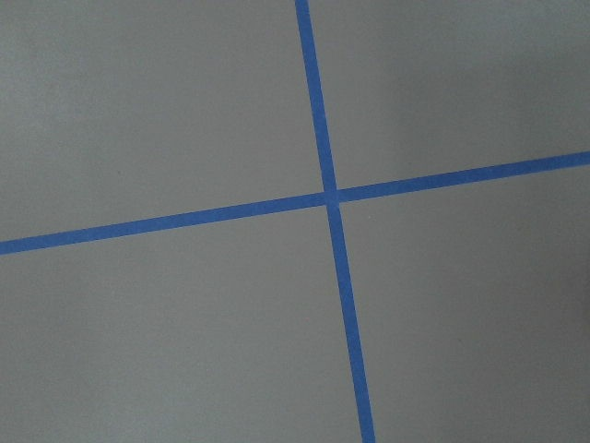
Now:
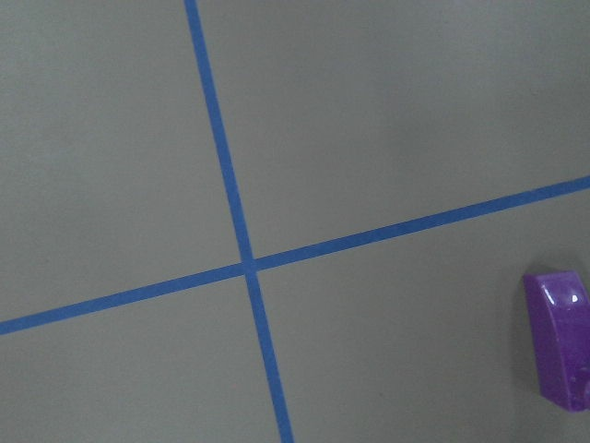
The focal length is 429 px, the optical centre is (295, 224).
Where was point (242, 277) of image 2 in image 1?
[323, 207]
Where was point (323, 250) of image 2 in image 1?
[411, 187]
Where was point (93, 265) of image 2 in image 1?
[170, 181]
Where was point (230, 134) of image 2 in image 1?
[324, 55]
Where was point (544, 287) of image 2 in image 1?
out of view
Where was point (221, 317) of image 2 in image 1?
[299, 247]
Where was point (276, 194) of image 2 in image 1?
[367, 123]
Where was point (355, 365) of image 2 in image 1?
[434, 307]
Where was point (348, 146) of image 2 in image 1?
[449, 79]
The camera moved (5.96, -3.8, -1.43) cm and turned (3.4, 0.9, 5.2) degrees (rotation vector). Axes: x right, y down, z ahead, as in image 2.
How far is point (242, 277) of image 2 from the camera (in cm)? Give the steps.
In image 1: (323, 207)
Lens distortion: small
With the camera's turn undone = (323, 207) rotated by (-3.4, -0.9, -5.2) degrees = (316, 230)
Parallax in x = 316 − 242 = 74 px
Pixels from centre = 316 − 295 = 21 px
Depth = (focal length × move right − pixels from centre × move ahead) ÷ parallax = (429 × 5.96 − 21 × (-1.43)) ÷ 74 = (2556.84 − (-30.03)) ÷ 74 = 2586.87 ÷ 74 = 35.0 cm
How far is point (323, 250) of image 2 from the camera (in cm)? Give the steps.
In image 1: (411, 187)
Lens distortion: small
With the camera's turn undone = (411, 187) rotated by (-3.4, -0.9, -5.2) degrees = (401, 203)
Parallax in x = 401 − 323 = 78 px
Pixels from centre = 401 − 295 = 106 px
Depth = (focal length × move right − pixels from centre × move ahead) ÷ parallax = (429 × 5.96 − 106 × (-1.43)) ÷ 78 = (2556.84 − (-151.58)) ÷ 78 = 2708.42 ÷ 78 = 34.7 cm
